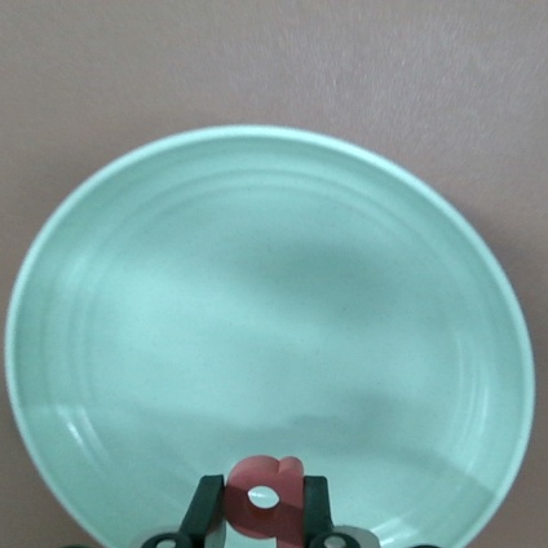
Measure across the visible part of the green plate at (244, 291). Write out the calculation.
Physical span ≈ 18.6 cm
Opposite edges: (6, 338), (529, 343)
Span in pixels = √((529 − 6)² + (343 − 338)²) = 523 px
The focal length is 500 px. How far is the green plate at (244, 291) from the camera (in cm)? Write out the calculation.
Depth = focal length × physical span / span in pixels = 500 × 18.6 / 523 = 17.8 cm
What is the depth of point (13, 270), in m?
0.205
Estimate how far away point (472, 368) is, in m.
0.186
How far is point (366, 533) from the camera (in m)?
0.163
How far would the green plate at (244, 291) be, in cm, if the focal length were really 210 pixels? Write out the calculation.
Depth = focal length × physical span / span in pixels = 210 × 18.6 / 523 = 7.5 cm
